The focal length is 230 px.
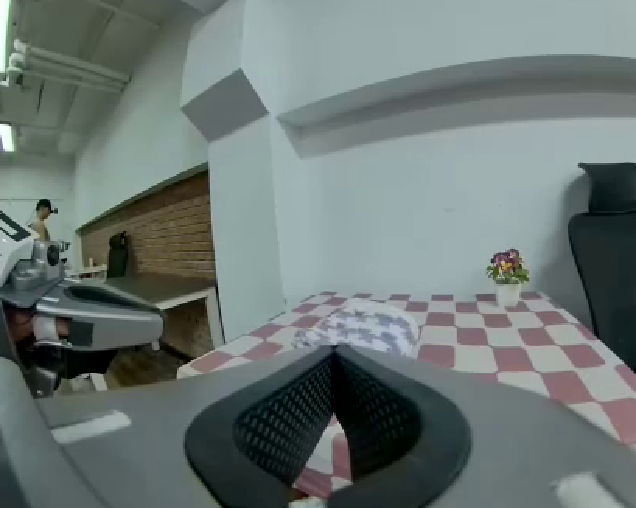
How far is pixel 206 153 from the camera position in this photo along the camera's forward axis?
113.4 centimetres

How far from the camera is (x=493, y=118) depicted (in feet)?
1.966

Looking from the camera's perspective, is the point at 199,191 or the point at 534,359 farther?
the point at 199,191

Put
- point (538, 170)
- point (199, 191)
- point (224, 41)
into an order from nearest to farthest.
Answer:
1. point (538, 170)
2. point (224, 41)
3. point (199, 191)

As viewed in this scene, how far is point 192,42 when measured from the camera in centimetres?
82.2

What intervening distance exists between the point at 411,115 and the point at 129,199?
7.513ft

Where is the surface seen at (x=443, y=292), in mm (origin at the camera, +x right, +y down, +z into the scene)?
(448, 146, 772)

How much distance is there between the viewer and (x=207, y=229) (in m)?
1.411

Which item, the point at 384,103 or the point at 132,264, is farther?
the point at 132,264

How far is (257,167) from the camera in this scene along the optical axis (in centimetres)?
88.0

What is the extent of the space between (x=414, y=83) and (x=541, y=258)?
0.738 meters

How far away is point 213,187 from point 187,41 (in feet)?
4.062

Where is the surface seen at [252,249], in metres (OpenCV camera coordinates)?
(-0.266, -0.017, 0.942)

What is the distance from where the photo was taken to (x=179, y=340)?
1.840m

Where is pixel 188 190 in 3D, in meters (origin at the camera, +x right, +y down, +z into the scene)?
(-0.884, -0.419, 1.461)

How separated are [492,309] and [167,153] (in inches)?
73.50

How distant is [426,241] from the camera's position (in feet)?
2.566

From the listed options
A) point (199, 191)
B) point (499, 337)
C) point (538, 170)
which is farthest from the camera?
point (199, 191)

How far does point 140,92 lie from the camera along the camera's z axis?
1539mm

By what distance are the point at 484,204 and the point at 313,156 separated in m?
0.702

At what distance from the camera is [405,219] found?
810 mm

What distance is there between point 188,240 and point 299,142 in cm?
106.3

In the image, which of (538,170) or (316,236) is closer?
(538,170)
